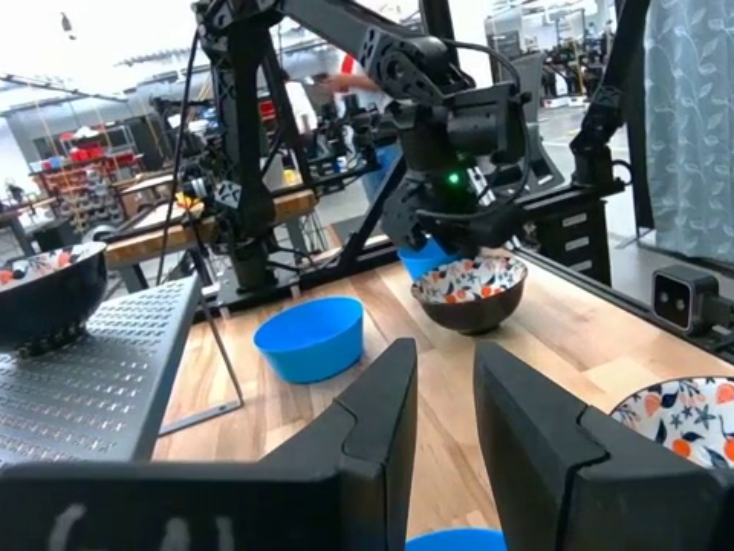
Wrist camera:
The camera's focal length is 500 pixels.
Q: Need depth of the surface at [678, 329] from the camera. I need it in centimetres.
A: About 46.7 centimetres.
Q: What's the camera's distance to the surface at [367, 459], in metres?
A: About 0.058 metres.
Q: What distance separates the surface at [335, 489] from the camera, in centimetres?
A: About 3.5 centimetres.
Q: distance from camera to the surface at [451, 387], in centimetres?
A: About 46.6 centimetres.
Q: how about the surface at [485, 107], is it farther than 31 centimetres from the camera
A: Yep.
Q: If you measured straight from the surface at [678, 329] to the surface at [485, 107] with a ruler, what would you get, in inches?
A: About 11.5 inches.
